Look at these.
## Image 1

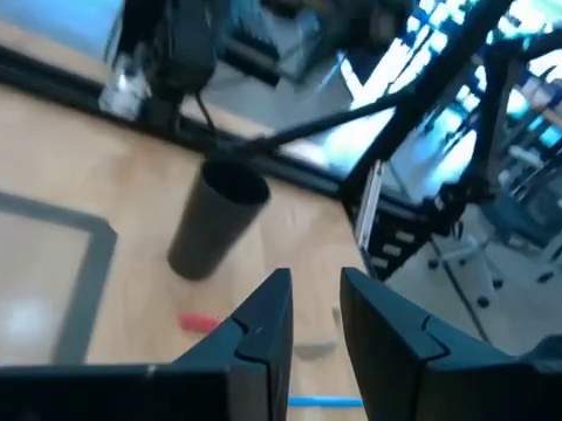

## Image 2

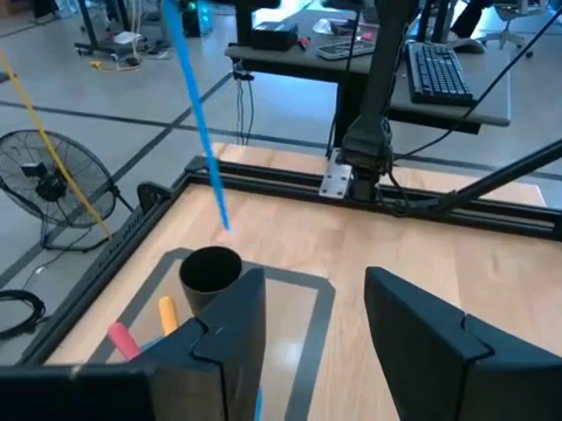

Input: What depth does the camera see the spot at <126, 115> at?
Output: 3.136 m
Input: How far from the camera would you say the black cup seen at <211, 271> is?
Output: 0.491 m
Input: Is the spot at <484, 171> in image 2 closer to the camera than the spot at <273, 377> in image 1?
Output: No
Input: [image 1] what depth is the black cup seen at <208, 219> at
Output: 0.365 m
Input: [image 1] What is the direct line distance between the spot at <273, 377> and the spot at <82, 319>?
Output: 0.336 m
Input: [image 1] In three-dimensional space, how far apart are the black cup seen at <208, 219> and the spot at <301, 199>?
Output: 0.316 m
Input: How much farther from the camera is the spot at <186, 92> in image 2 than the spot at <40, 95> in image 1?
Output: 2.964 m
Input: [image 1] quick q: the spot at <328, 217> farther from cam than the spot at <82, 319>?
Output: Yes
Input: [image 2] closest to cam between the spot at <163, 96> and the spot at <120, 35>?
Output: The spot at <163, 96>
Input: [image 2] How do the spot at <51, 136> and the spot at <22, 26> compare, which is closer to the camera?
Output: The spot at <51, 136>
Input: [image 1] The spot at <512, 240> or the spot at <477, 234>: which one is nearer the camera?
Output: The spot at <512, 240>
